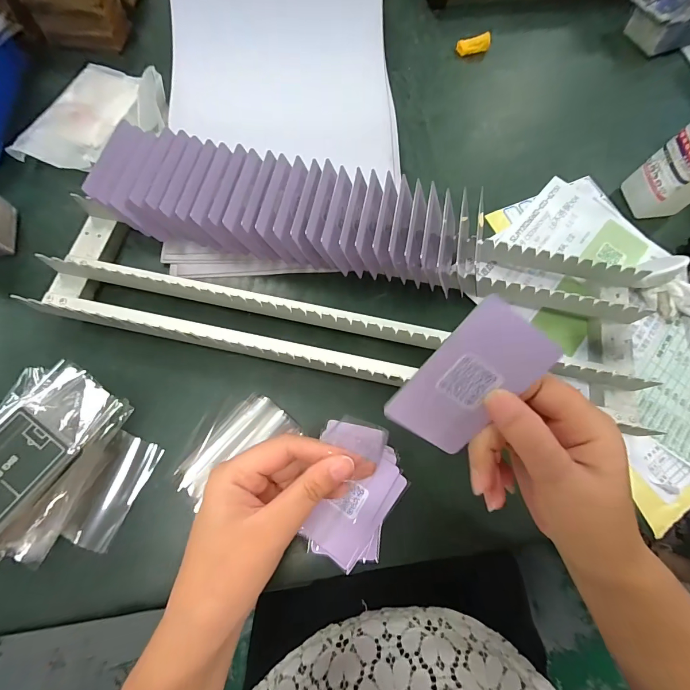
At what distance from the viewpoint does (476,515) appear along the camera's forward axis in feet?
1.040

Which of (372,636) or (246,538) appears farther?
(372,636)

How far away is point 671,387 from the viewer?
1.120ft

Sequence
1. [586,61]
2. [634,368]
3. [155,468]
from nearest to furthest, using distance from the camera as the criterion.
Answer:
[155,468] < [634,368] < [586,61]

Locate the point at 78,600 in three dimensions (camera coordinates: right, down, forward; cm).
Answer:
(-20.7, 19.9, 26.8)

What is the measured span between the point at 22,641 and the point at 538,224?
4.761 ft

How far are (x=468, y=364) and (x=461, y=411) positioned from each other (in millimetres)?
30

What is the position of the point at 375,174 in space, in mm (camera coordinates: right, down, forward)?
(36, -199, 403)

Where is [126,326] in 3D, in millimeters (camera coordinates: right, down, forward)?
(-193, -16, 303)

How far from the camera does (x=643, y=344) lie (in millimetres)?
354

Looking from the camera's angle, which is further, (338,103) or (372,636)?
(338,103)

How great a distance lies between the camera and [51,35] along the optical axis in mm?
436

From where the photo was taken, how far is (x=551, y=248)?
0.389 metres

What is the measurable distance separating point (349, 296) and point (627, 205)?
1.157ft

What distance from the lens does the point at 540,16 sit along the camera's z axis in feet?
1.667

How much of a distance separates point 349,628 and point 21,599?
0.931 feet

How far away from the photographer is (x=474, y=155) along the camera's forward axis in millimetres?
431

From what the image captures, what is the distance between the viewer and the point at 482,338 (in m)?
0.175

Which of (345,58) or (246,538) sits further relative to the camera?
(345,58)

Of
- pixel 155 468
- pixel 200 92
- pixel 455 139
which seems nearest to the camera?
pixel 155 468

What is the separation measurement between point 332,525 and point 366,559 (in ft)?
0.123

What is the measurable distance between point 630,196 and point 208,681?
58.9 centimetres

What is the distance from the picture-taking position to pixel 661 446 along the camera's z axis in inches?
12.64
